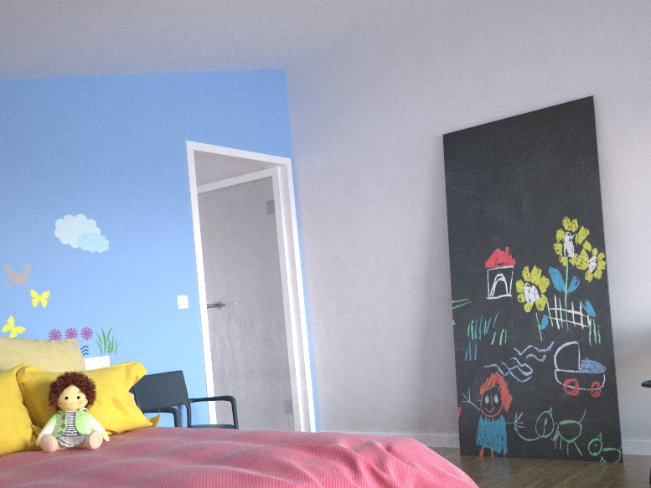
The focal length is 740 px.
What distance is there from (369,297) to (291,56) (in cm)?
177

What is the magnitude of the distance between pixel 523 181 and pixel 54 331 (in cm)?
279

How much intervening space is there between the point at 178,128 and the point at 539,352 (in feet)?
8.58

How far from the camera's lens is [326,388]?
540cm

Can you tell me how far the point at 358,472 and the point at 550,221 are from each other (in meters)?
2.46

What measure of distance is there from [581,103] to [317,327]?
238 centimetres

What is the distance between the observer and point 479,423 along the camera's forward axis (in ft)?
14.5

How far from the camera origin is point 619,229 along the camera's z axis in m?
4.16

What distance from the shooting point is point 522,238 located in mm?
4397

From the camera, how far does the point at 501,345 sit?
4.39 metres

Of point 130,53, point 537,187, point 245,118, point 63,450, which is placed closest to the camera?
point 63,450

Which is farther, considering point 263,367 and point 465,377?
point 263,367

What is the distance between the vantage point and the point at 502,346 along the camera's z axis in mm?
4387

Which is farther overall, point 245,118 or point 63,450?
point 245,118

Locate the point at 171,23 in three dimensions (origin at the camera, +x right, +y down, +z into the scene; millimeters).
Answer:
(-742, -1057, 3614)

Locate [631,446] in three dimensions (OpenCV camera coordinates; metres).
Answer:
(1.69, 1.12, 4.07)

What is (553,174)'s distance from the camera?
14.2 ft

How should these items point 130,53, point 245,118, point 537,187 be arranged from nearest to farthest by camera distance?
point 130,53
point 537,187
point 245,118

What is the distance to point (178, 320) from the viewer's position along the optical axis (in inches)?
179

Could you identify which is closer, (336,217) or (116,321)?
(116,321)

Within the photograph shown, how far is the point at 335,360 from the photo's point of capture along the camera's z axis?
211 inches

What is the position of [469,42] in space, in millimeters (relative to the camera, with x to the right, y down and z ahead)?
(907, -1269, 4767)

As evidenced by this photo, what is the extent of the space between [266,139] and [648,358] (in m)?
2.94
